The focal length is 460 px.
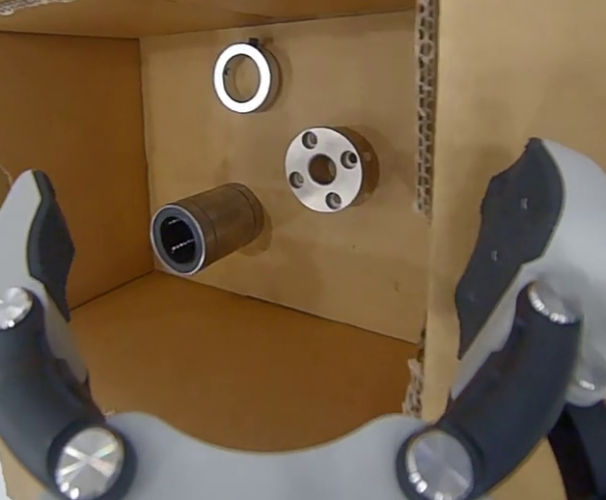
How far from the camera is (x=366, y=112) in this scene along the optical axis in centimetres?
29.2

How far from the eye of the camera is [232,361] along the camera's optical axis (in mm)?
329

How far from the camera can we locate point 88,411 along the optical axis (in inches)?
2.82

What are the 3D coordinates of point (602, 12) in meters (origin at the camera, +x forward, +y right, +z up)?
(0.111, 0.079, 0.061)

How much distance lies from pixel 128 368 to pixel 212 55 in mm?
232

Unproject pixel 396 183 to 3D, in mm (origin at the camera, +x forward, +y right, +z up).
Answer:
(299, 57, 42)

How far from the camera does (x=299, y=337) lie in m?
0.353

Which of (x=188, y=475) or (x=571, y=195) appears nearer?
(x=188, y=475)

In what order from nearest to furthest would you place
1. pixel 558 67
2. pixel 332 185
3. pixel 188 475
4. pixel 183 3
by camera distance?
1. pixel 188 475
2. pixel 558 67
3. pixel 183 3
4. pixel 332 185

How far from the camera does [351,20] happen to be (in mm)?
276

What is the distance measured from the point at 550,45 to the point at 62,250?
0.137 m

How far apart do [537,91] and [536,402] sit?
9.3 centimetres

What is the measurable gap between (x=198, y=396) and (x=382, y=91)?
0.720ft

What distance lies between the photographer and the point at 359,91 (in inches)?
11.39

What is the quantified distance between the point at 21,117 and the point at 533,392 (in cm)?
33.7

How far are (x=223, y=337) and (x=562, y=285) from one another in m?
0.300

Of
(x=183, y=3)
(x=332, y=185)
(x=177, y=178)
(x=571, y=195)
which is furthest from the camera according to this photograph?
(x=177, y=178)

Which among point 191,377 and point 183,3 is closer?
point 183,3

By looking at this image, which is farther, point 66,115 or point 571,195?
point 66,115

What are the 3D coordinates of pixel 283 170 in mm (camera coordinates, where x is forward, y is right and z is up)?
(339, -18, 58)

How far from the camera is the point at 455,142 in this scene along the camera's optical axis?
0.467 ft

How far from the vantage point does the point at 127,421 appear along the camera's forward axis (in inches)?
2.60

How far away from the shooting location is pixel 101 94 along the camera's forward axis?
34.3 cm
